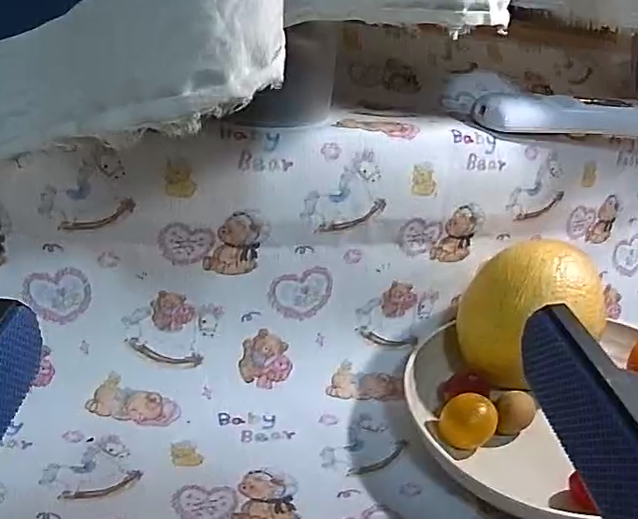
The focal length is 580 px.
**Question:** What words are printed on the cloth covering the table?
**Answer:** "Baby Bear"

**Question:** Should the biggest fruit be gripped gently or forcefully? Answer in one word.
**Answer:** Gently

**Question:** Depth reading at the spot at pixel <48, 158>?
**Answer:** 9.9 in

**Question:** For this image, determine the depth of the grapefruit seen at <522, 300>.
**Answer:** 11.4 in

**Question:** checking depth order, the spot at pixel <23, 433> or the spot at pixel <178, 344> nearer the camera?
**Answer:** the spot at pixel <23, 433>

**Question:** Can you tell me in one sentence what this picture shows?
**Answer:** A gripper's two blue-padded fingers are over a table with a teddy bear and rocking horse print, next to a pale plate holding a large yellow fruit and several smaller round items.

